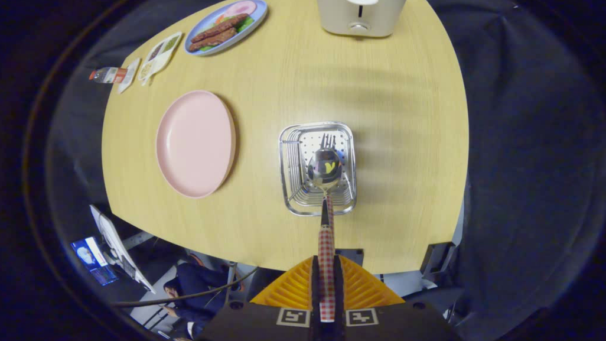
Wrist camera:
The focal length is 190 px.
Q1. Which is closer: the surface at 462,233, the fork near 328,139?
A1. the fork near 328,139

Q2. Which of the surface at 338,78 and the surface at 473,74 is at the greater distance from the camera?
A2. the surface at 473,74

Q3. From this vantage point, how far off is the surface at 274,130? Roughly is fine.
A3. 11 inches

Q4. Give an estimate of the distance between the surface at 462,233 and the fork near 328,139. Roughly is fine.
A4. 31 inches

